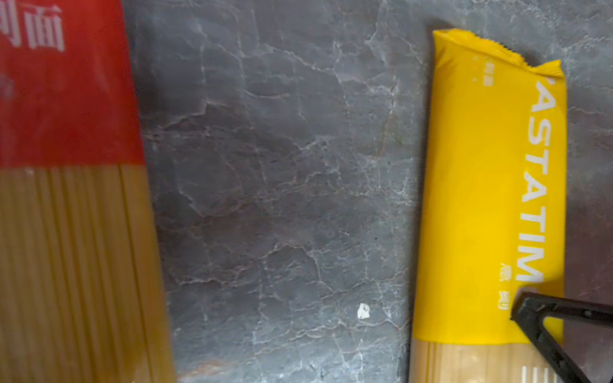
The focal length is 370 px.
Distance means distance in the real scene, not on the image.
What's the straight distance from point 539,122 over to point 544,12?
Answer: approx. 9.6 cm
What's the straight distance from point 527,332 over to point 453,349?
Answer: approx. 4.0 cm
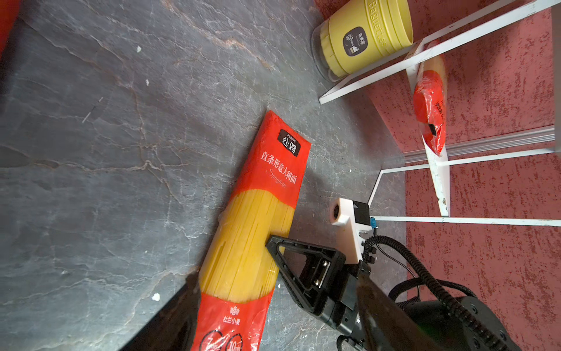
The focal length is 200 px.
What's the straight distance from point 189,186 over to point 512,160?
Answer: approx. 98.7 cm
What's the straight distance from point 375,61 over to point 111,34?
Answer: approx. 39.2 cm
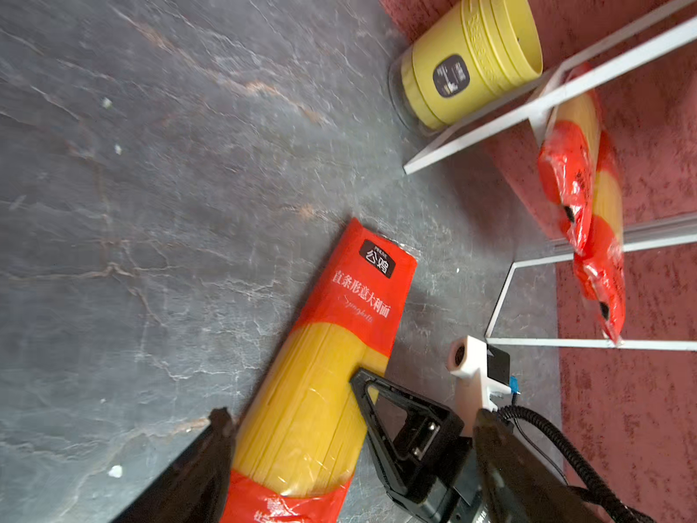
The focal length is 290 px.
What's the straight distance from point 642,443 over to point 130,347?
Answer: approx. 86.7 cm
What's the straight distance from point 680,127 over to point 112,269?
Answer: approx. 80.0 cm
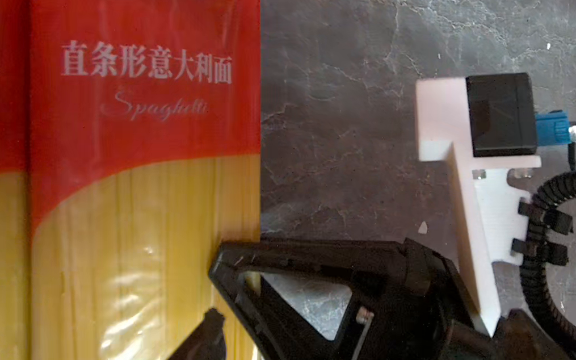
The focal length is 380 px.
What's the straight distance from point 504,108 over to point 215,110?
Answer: approx. 12.0 cm
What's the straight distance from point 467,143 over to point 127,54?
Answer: approx. 13.3 cm
